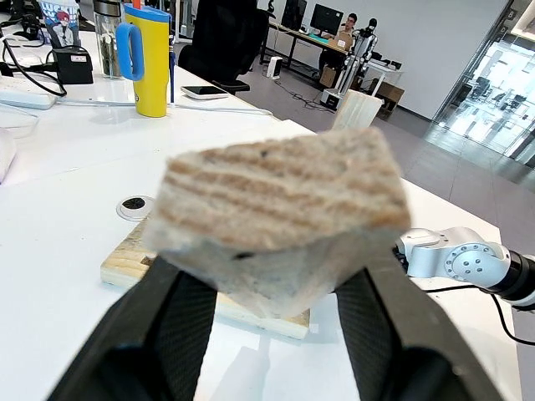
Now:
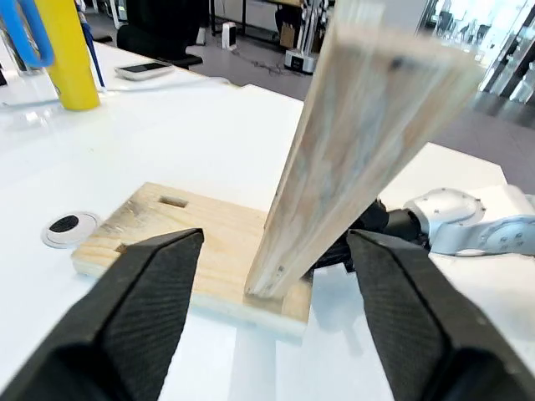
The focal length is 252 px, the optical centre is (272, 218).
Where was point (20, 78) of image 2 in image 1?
[103, 79]
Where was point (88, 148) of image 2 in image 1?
[154, 149]
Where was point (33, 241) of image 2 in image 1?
[110, 212]
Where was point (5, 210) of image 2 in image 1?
[90, 184]
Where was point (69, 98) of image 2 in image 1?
[144, 106]
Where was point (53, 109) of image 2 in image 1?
[127, 110]
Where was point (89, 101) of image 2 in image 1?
[159, 111]
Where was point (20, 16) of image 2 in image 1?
[126, 38]
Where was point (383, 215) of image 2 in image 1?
hidden
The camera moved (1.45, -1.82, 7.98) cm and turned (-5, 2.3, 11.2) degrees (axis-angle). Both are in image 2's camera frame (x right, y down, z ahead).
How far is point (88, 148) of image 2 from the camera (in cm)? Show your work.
Match in image 1: (154, 149)
Lens distortion: small
With the camera's turn undone = (154, 149) rotated by (5, -2.3, -11.2) degrees = (124, 150)
Shift in x = 124 - 88 = 36 px
Pixels from centre = 124 - 272 = -148 px
Depth = (focal length * move right - pixels from centre * move ahead) / shift = (252 * 1.45 - (-148) * 7.98) / 36 = (365.4 - (-1181.04)) / 36 = 1546.44 / 36 = 43.0 cm
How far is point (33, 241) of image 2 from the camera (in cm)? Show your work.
Match in image 1: (110, 212)
Lens distortion: small
With the camera's turn undone = (110, 212) rotated by (5, -2.3, -11.2) degrees = (95, 223)
Shift in x = 95 - 33 = 62 px
Pixels from centre = 95 - 272 = -177 px
Depth = (focal length * move right - pixels from centre * move ahead) / shift = (252 * 1.45 - (-177) * 7.98) / 62 = (365.4 - (-1412.46)) / 62 = 1777.86 / 62 = 28.7 cm
